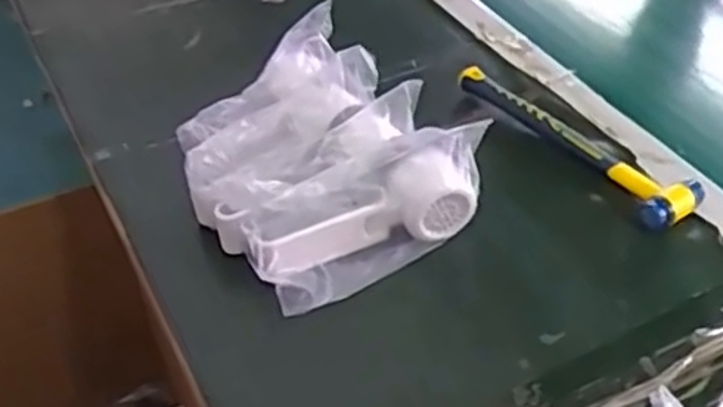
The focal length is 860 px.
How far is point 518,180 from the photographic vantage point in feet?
2.312

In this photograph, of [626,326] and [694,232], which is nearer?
[626,326]

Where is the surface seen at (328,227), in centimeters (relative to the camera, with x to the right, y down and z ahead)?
(-2.4, 1.8, 62.1)

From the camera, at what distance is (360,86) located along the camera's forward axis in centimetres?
70.2

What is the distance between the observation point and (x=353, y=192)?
0.612 meters

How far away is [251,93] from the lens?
68.7 cm

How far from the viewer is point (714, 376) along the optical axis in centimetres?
54.6

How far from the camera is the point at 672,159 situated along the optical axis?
0.720m

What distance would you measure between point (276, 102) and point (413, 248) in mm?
162

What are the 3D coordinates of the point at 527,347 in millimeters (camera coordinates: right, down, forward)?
(113, 98, 582)

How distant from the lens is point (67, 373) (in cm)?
101.3

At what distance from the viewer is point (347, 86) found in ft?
2.294

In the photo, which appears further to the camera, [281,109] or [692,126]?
[692,126]

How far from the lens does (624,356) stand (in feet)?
1.880

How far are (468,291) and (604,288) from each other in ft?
0.322

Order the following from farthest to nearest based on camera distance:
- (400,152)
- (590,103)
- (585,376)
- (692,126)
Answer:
(692,126), (590,103), (400,152), (585,376)

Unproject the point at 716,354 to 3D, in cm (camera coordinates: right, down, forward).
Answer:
(23.5, 10.0, 56.4)

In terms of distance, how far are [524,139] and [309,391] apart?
0.318 metres

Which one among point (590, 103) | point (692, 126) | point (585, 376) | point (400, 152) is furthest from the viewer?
point (692, 126)

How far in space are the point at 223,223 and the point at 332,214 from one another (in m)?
0.083

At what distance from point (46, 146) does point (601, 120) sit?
1.491 meters

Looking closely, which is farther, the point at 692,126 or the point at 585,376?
the point at 692,126

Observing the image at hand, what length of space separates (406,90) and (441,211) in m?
0.103
